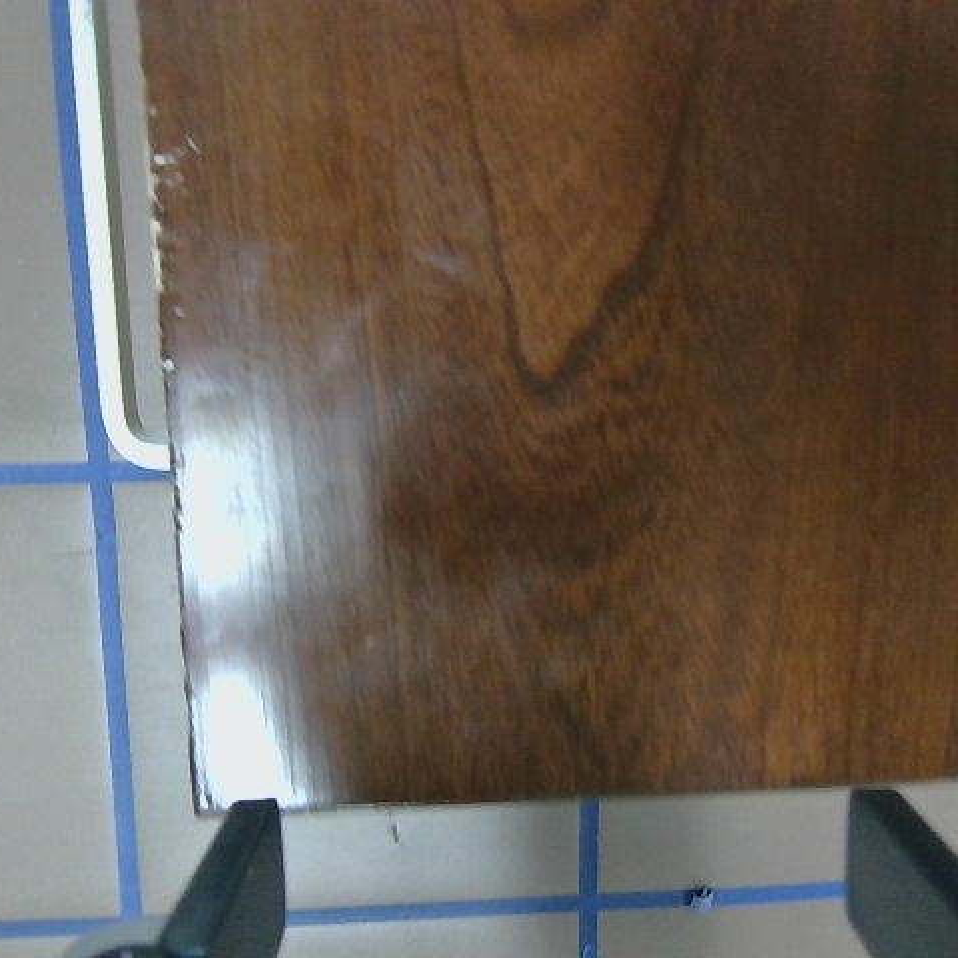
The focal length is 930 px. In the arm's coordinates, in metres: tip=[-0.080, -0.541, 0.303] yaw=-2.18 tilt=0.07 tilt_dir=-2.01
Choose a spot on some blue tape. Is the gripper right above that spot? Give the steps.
Blue tape: pixel (114, 689)
Going straight down, the gripper lands at: (511, 655)
Gap right in the picture ≈ -0.184 m
Gap up in the picture ≈ -0.074 m
Picture right, in the arm's axes = (cos(yaw), sin(yaw)) = (cos(-2.18), sin(-2.18)) = (-0.572, -0.820)
Picture up, in the arm's axes = (-sin(yaw), cos(yaw)) = (0.820, -0.572)
Move = gap right × picture right + gap up × picture up = -0.184 × (-0.572, -0.820) + (-0.074) × (0.820, -0.572) = (0.045, 0.193) m
Goal = tip + move = (-0.080, -0.541) + (0.045, 0.193) = (-0.035, -0.348) m
Length of the move = √(0.045² + 0.193²) = 0.198 m
Lined up (within 0.02 m)? 0.198 ≥ 0.02, so no
